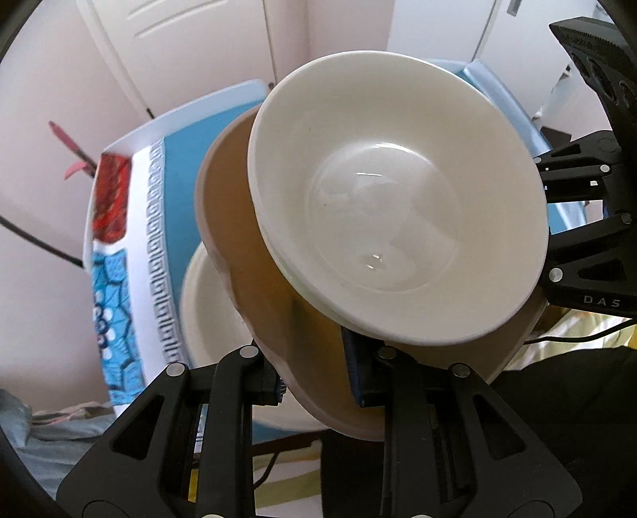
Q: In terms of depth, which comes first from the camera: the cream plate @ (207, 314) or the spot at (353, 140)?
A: That would be the spot at (353, 140).
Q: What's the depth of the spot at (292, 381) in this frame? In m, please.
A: Maybe 0.072 m.
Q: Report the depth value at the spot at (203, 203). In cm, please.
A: Depth: 8.4 cm.
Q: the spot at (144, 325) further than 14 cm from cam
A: yep
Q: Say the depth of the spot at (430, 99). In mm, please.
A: The spot at (430, 99) sits about 101 mm away.
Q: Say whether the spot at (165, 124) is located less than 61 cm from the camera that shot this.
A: yep
